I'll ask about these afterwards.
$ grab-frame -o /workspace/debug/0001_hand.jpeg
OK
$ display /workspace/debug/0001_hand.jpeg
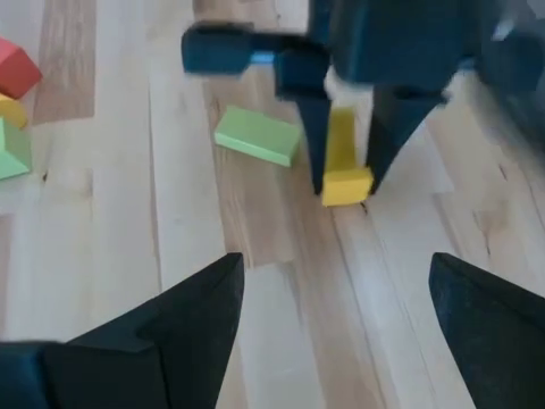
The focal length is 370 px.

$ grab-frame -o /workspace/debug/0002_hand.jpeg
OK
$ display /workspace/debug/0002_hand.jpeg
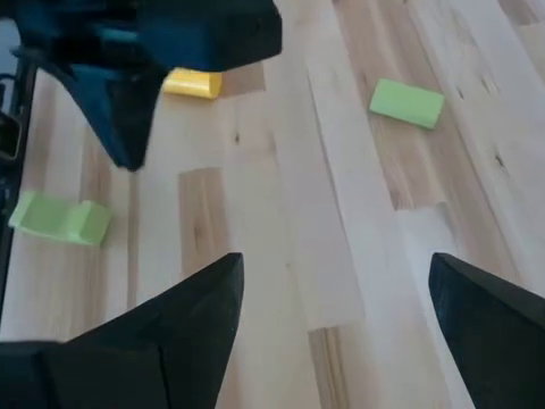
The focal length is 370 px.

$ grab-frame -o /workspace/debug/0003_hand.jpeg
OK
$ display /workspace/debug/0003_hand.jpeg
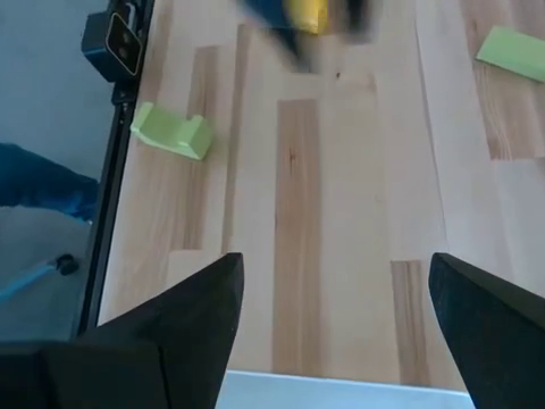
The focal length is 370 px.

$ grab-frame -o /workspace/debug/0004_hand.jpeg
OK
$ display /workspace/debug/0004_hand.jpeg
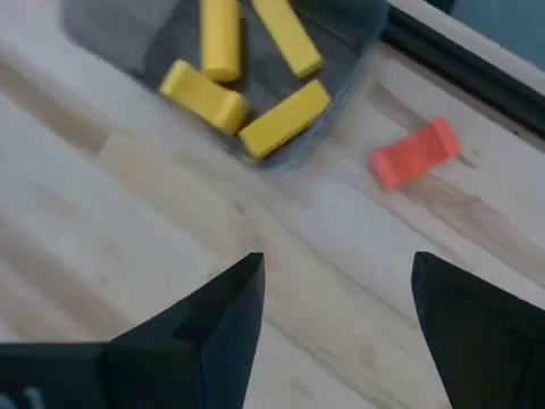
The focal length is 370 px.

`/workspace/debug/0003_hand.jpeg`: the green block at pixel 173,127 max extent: 6.8 centimeters
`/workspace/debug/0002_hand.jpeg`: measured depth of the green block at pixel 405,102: 33.0 centimeters
